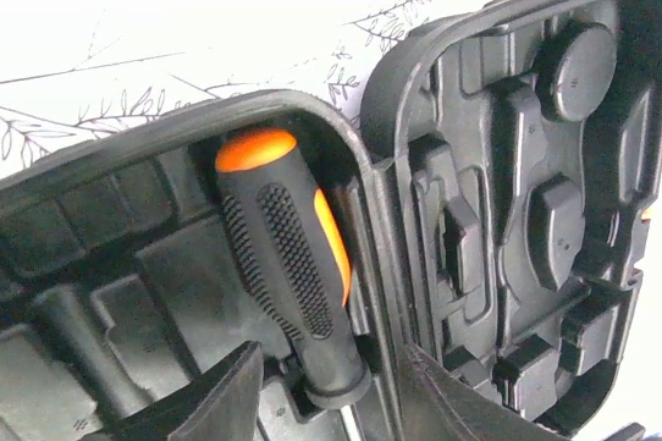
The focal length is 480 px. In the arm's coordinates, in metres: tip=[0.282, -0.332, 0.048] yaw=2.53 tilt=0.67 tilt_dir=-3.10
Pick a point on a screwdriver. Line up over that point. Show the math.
Screwdriver: pixel (283, 233)
Where the gripper would land: (315, 339)
Error right in the image ≈ -0.009 m
Error up in the image ≈ 0.039 m
Image right, in the arm's axes = (cos(yaw), sin(yaw)) = (cos(2.53), sin(2.53)) = (-0.819, 0.574)
Image up, in the arm's axes = (-sin(yaw), cos(yaw)) = (-0.574, -0.819)
Move = error right * image right + error up * image up = -0.009 * (-0.819, 0.574) + 0.039 * (-0.574, -0.819) = (-0.015, -0.037) m
Target = tip + move = (0.282, -0.332) + (-0.015, -0.037) = (0.267, -0.369) m
Length of the move = sqrt((-0.015)^2 + (-0.037)^2) = 0.040 m
Lined up to begin with (within 0.02 m)? 0.040 >= 0.02, so no
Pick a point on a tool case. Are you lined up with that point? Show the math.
Tool case: pixel (137, 435)
Where the gripper would land: (315, 339)
Error right in the image ≈ -0.061 m
Error up in the image ≈ 0.029 m, after correcting for the viewing angle (in raw pixels, the point is below the landing spot)
Image right, in the arm's axes = (cos(yaw), sin(yaw)) = (cos(2.53), sin(2.53)) = (-0.819, 0.574)
Image up, in the arm's axes = (-sin(yaw), cos(yaw)) = (-0.574, -0.819)
Move = error right * image right + error up * image up = -0.061 * (-0.819, 0.574) + 0.029 * (-0.574, -0.819) = (0.033, -0.059) m
Target = tip + move = (0.282, -0.332) + (0.033, -0.059) = (0.315, -0.391) m
Length of the move = sqrt(0.033^2 + (-0.059)^2) = 0.068 m
Lined up (within 0.02 m)? 0.068 >= 0.02, so no
